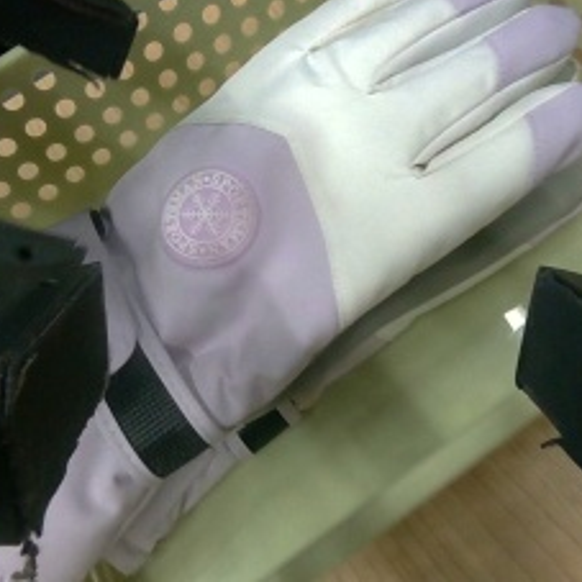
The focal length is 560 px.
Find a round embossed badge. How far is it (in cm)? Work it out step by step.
Location: (211, 206)
Edge pixels: (162, 217), (257, 217)
Span in the image = 257 - 162 = 95 px
Physical span ≈ 2.8 cm
Distance from the camera = focal length · physical span / span in the image = 560 · 2.8 / 95 = 16.5 cm
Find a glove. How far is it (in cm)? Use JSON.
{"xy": [393, 124], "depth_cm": 16.0}
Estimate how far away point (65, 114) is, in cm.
24.0
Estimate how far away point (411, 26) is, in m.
0.176
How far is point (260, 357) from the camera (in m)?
0.152
